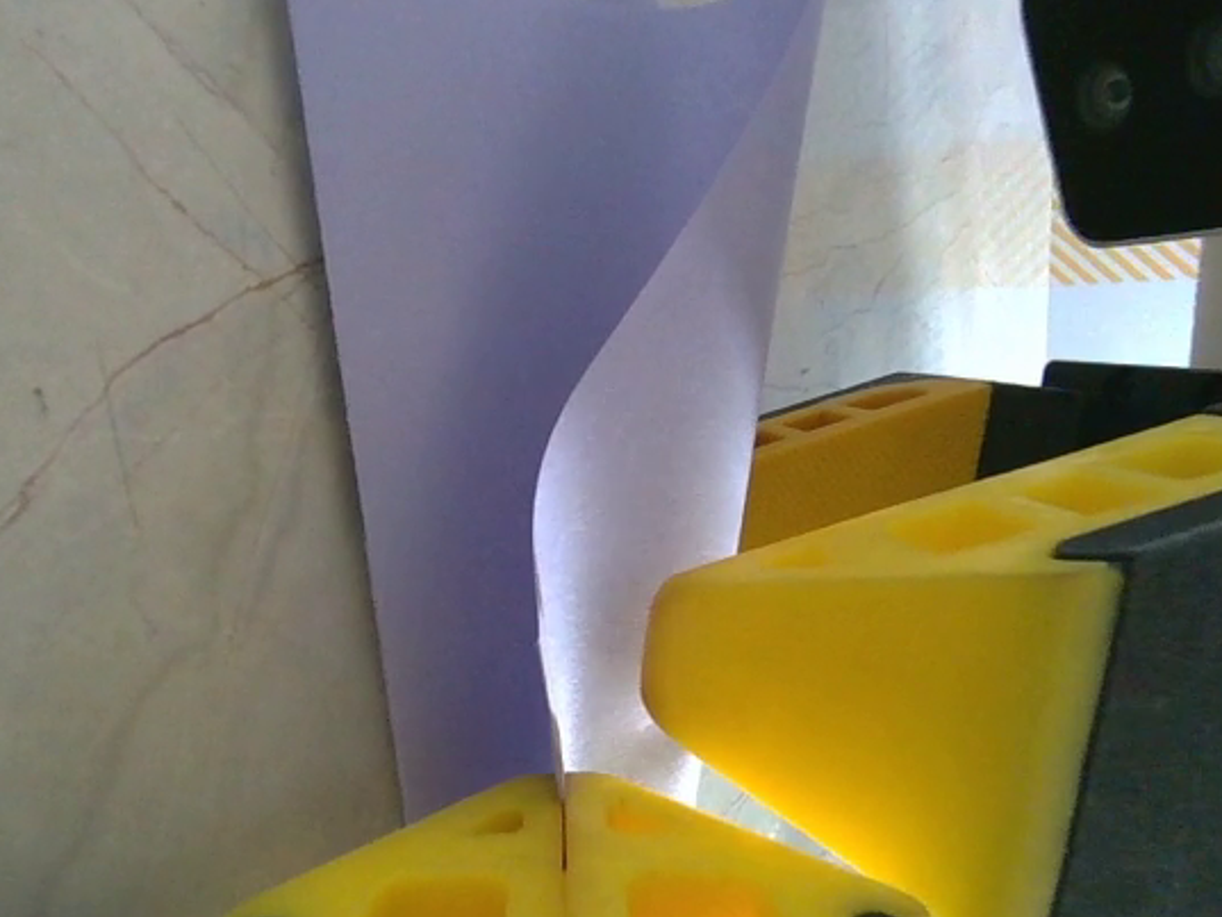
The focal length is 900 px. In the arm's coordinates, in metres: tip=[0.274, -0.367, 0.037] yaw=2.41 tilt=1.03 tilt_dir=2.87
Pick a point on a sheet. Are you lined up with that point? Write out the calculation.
Sheet: at (501, 347)
Where the gripper would land if lowered vertically: (563, 823)
Gap right in the picture ≈ -0.001 m
Gap up in the picture ≈ 0.049 m
Picture right, in the arm's axes = (cos(yaw), sin(yaw)) = (cos(2.41), sin(2.41)) = (-0.744, 0.668)
Picture up, in the arm's axes = (-sin(yaw), cos(yaw)) = (-0.668, -0.744)
Move = gap right × picture right + gap up × picture up = -0.001 × (-0.744, 0.668) + 0.049 × (-0.668, -0.744) = (-0.032, -0.037) m
New position = tip + move = (0.274, -0.367) + (-0.032, -0.037) = (0.242, -0.404) m
Length of the move = √((-0.032)² + (-0.037)²) = 0.049 m
Lined up (within 0.02 m)? 0.049 ≥ 0.02, so no
